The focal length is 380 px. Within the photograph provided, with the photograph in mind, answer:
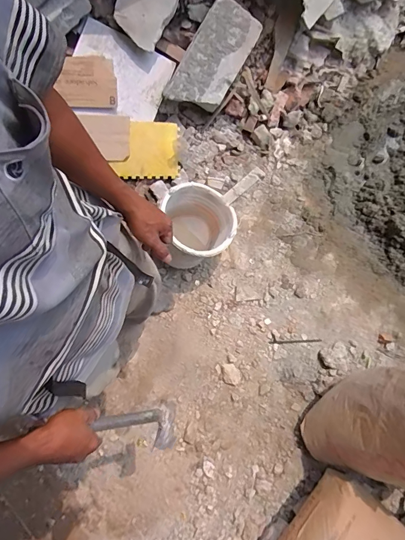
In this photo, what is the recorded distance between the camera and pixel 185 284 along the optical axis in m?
1.335

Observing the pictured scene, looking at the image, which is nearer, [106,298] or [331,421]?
[106,298]

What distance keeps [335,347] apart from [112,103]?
3.858 feet

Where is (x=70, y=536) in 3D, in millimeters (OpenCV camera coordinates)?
(-402, 802, 1209)

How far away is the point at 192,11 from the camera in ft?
4.366

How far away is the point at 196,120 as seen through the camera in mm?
1538

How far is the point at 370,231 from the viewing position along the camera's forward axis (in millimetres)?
1517

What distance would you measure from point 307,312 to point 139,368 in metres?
0.614

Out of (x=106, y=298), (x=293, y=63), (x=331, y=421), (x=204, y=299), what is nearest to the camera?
(x=106, y=298)

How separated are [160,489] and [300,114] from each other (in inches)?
55.01

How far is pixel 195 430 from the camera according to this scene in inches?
49.14

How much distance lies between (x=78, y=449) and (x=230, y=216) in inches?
34.90

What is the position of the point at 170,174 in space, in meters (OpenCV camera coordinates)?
(-0.122, -0.361, 1.416)

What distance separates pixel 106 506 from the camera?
1.220 meters

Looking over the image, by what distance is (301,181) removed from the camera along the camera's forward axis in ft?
4.994

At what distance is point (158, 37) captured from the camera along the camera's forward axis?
4.314 ft

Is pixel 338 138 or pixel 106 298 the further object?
pixel 338 138

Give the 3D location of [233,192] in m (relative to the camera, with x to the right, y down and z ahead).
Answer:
(0.119, -0.303, 1.475)

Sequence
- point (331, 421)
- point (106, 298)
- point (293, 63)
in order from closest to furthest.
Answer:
point (106, 298), point (331, 421), point (293, 63)

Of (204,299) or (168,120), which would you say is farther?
(168,120)

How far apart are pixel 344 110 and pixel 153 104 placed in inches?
31.45

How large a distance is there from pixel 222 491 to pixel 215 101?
1.320 m

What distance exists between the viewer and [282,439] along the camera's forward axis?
1.272 m
